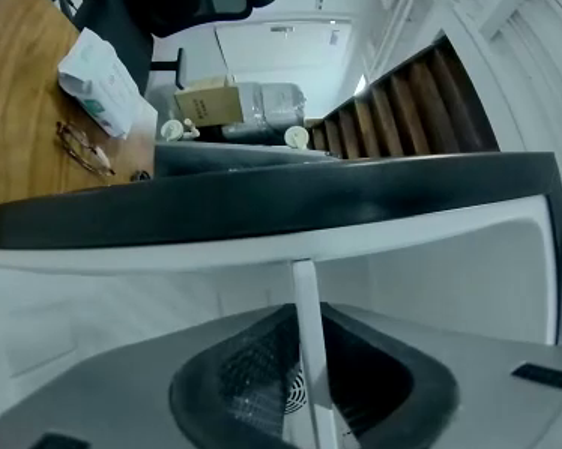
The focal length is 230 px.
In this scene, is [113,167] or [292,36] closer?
[113,167]

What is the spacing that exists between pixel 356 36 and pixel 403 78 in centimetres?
165.6

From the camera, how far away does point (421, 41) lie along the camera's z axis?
1677mm

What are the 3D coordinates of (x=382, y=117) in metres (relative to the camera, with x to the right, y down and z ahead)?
(1.110, -1.164, 2.169)

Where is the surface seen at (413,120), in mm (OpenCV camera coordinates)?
(1341, -1033, 1914)

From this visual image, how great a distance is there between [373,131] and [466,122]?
1087 mm

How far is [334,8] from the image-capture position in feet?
7.484

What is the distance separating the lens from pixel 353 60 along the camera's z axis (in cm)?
335.1

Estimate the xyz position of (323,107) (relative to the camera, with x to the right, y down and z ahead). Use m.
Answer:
(0.979, -2.738, 4.795)

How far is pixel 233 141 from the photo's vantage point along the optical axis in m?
2.128

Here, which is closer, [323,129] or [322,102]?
[323,129]

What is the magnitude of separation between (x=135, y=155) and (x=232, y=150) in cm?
65.6

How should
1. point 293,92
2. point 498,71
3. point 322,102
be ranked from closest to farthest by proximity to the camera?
point 498,71, point 293,92, point 322,102

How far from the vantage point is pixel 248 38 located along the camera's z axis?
2753mm

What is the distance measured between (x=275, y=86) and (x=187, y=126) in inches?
43.81

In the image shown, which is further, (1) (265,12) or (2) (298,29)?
(2) (298,29)

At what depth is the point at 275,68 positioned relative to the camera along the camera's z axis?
345.7 cm

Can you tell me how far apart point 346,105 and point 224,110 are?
170.7 cm

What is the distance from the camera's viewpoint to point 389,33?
2.089 m

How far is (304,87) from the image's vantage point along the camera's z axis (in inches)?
160.21

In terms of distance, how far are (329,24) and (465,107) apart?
2.457 m

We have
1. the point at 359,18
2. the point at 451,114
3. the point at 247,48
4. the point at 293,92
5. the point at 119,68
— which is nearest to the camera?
the point at 119,68

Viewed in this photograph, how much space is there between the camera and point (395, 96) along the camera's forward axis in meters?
2.024
